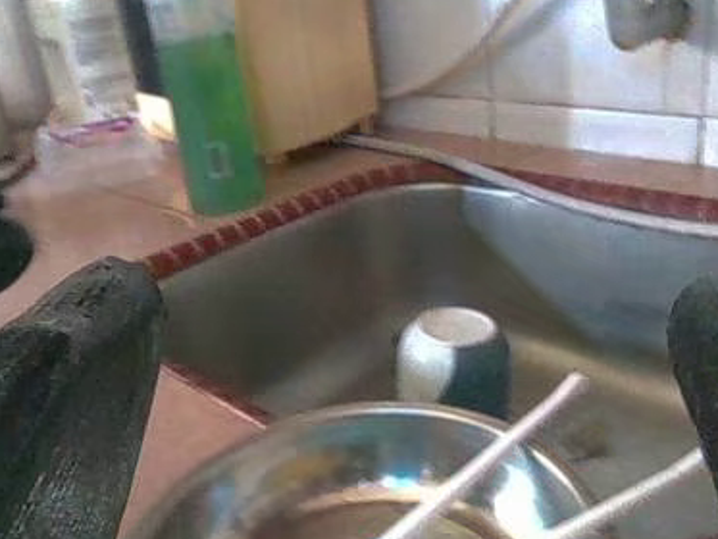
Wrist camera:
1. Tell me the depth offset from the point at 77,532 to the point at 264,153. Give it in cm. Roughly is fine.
59 centimetres.
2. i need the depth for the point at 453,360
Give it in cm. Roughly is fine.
50 centimetres.
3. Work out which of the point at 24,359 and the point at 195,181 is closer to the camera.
The point at 24,359.
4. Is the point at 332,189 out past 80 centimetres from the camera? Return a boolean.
False
